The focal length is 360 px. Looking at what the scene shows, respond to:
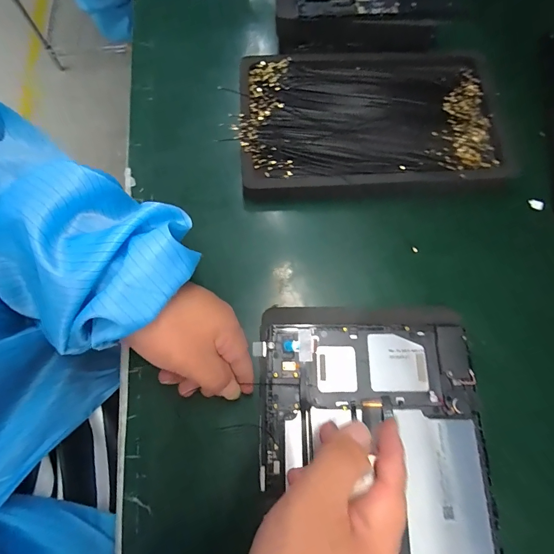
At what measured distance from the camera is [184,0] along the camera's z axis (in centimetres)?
47.7

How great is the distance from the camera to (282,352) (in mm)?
271

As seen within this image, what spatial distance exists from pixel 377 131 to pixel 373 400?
0.24m

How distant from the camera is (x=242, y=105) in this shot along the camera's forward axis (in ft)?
1.14

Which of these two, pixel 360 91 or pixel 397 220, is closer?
pixel 397 220

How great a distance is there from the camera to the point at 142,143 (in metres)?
0.35

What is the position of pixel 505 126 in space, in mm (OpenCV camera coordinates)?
(218, -143, 346)

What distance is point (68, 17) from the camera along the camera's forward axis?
3.940ft

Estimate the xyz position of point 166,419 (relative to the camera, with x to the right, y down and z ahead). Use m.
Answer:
(-0.087, 0.112, 0.286)

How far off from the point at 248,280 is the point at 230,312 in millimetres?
84

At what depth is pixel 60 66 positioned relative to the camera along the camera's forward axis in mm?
1337

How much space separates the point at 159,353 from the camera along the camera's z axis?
8.80 inches

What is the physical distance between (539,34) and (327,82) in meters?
0.24

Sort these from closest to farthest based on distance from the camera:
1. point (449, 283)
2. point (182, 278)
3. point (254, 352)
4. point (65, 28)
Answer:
1. point (182, 278)
2. point (254, 352)
3. point (449, 283)
4. point (65, 28)

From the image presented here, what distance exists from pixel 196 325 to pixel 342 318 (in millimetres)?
115

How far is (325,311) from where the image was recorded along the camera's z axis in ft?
0.93

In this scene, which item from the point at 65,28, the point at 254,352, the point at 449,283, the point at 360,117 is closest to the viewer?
the point at 254,352

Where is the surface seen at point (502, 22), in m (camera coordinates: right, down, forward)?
(0.233, -0.264, 0.376)

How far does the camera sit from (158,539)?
0.845 ft

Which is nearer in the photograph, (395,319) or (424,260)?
(395,319)

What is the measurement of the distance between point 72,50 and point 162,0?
3.599 feet

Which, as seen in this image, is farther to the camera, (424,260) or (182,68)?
(182,68)

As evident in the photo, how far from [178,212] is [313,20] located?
25.2cm
